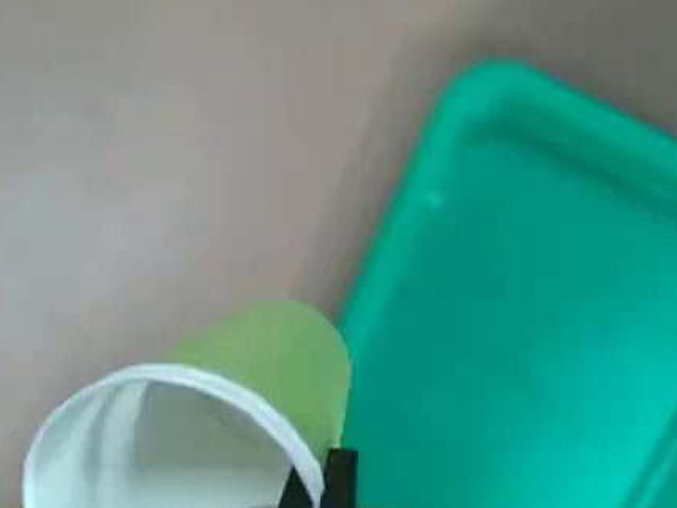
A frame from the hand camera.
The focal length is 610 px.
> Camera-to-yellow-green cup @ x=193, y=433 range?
approx. 17.9 cm
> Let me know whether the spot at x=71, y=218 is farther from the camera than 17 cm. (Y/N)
Y
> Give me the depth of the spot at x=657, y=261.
approx. 36.4 cm
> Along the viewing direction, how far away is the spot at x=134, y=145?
approx. 36.1 cm
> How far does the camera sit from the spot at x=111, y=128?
approx. 36.0 cm
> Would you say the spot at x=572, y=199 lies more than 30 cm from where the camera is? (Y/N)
Y
